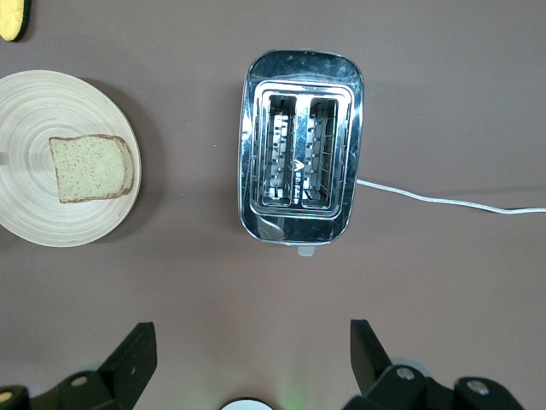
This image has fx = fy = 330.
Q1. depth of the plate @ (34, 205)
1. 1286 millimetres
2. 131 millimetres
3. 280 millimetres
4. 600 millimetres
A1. 4. 600 millimetres

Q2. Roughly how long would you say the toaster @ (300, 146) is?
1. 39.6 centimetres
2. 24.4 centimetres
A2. 2. 24.4 centimetres

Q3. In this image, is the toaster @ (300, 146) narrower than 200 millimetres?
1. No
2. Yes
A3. 2. Yes

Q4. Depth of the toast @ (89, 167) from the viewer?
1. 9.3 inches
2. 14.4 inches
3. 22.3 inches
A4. 3. 22.3 inches

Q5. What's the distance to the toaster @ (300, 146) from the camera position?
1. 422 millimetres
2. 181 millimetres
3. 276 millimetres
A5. 1. 422 millimetres

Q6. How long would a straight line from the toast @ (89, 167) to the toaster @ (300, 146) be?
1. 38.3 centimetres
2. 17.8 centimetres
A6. 1. 38.3 centimetres

